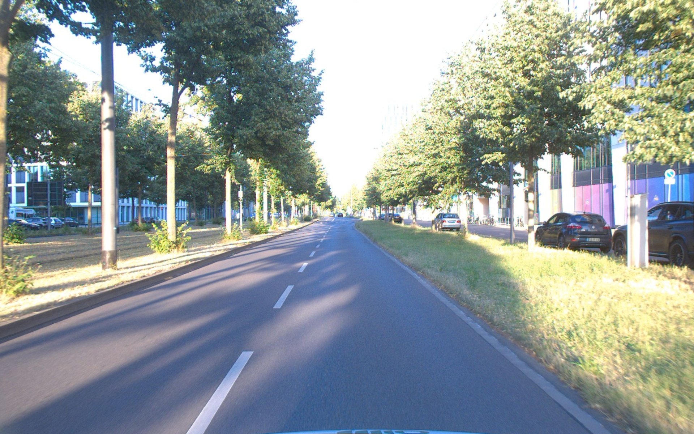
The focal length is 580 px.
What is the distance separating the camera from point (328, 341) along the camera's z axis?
7.01 meters

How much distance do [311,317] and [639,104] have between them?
20.7ft

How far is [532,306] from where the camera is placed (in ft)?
28.5

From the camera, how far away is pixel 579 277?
11891mm

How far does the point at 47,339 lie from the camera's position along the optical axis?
276 inches

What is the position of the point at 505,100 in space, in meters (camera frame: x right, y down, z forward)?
(4.86, -3.41, 18.49)

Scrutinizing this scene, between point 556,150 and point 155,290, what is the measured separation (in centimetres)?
1493

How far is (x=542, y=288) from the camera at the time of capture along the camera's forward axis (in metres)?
10.5

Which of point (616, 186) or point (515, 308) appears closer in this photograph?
point (515, 308)

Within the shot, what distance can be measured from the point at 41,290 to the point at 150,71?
1264cm

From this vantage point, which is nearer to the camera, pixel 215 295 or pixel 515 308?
pixel 515 308

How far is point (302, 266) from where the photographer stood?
16906 millimetres

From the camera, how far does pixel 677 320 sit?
7690mm

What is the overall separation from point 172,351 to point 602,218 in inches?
729

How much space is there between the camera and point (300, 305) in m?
9.50

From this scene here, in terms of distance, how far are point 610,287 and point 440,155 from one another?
67.2 ft

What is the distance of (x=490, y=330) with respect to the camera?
7.72 meters

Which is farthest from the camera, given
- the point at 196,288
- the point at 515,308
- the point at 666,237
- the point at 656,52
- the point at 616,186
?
the point at 616,186

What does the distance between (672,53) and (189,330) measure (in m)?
8.69

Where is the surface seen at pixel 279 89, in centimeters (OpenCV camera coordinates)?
(-343, -556, 2756)

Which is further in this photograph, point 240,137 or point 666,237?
point 240,137

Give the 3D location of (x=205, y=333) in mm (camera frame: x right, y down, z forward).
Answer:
(-1847, 1433, 7326)

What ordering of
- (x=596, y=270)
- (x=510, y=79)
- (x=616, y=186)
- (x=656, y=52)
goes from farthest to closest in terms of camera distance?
1. (x=616, y=186)
2. (x=510, y=79)
3. (x=596, y=270)
4. (x=656, y=52)
